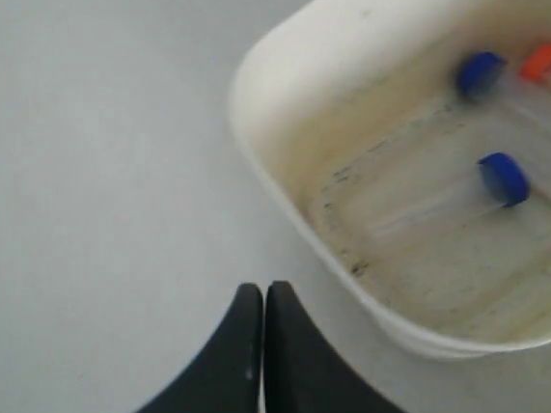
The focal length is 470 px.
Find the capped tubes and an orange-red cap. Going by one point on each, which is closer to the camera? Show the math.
Capped tubes: at (502, 178), depth ~ 31.1 cm
Orange-red cap: at (545, 60), depth ~ 34.2 cm
Compare the depths: 31.1 < 34.2
Closer to the camera: capped tubes
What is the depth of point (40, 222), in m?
0.391
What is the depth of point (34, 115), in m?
0.447
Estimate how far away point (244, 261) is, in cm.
33.8
